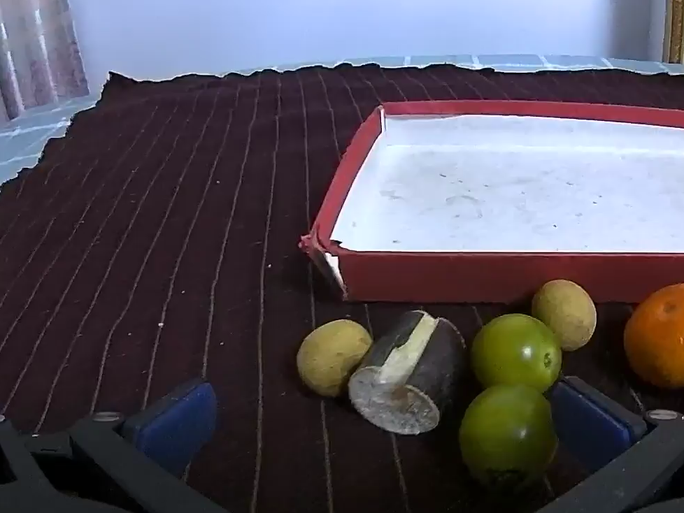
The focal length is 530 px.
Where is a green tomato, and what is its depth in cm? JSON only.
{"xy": [516, 349], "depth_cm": 17.5}
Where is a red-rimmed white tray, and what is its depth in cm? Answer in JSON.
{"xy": [450, 200], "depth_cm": 31.7}
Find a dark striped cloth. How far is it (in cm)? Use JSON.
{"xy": [136, 263], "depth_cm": 28.3}
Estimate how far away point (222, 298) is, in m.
0.25
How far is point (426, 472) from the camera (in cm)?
16.6
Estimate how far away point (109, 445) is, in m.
0.08
